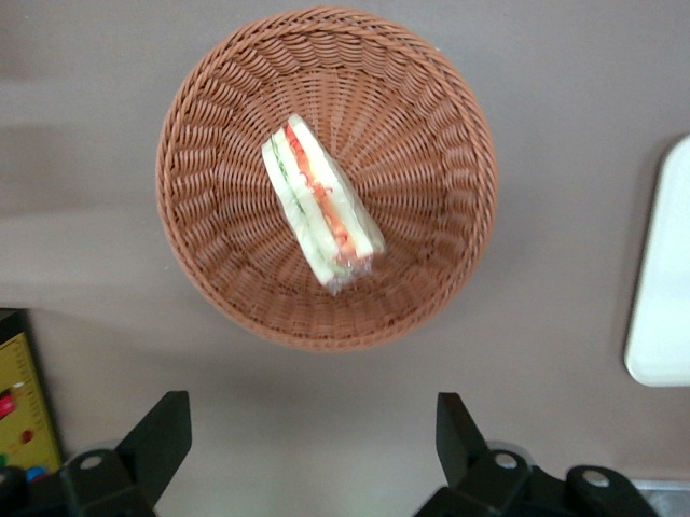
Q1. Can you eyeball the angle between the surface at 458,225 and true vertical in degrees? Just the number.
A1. 25

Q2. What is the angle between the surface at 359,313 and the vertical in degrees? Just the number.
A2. 35

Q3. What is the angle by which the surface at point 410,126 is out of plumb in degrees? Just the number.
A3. 79

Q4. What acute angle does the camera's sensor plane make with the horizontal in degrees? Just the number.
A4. 19

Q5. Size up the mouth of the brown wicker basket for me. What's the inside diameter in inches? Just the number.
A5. 10.8

